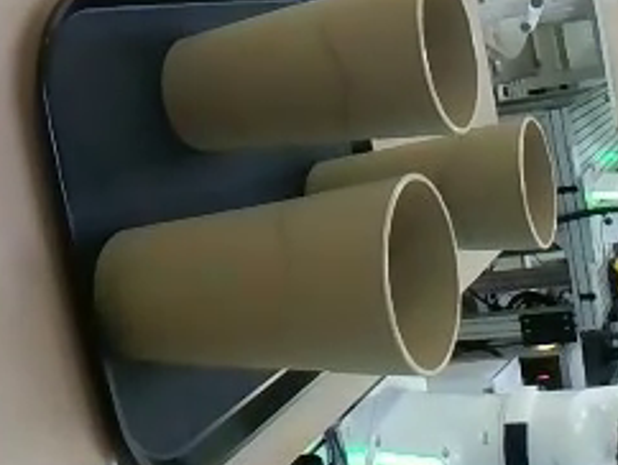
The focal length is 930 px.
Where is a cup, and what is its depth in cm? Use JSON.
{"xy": [330, 279], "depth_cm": 36.3}
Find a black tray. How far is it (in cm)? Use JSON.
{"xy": [121, 169], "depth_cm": 45.7}
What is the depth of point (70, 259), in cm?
41.8
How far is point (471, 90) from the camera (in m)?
0.499
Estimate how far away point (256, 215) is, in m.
0.398
